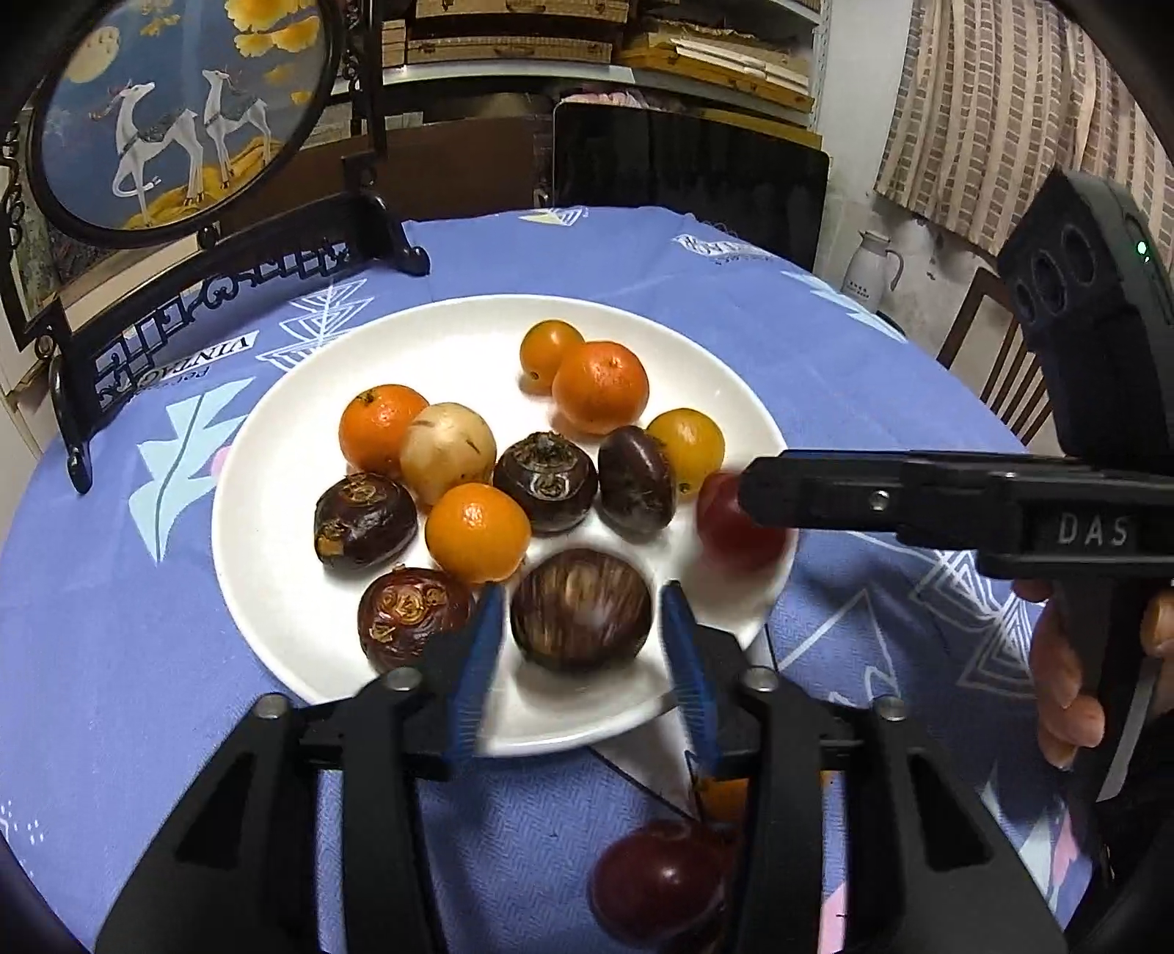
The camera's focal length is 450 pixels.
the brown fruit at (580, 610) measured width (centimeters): 4
